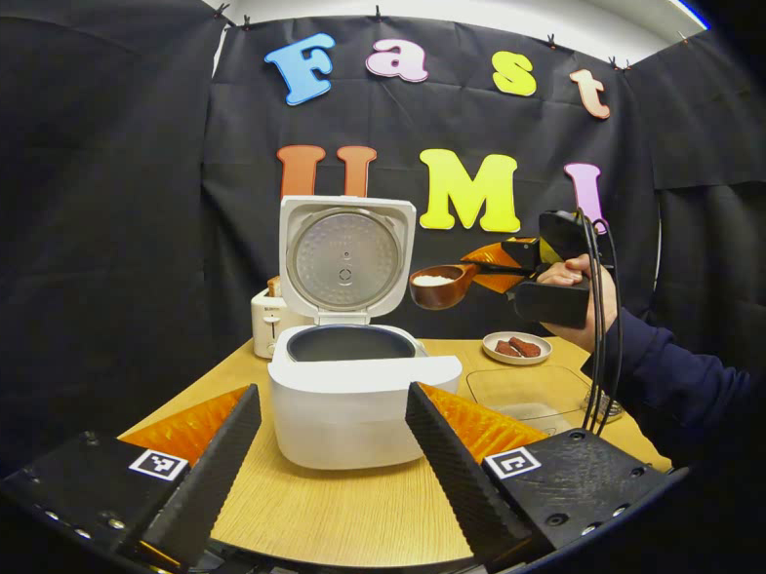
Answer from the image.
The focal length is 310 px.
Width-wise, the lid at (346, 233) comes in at 21.7 cm.
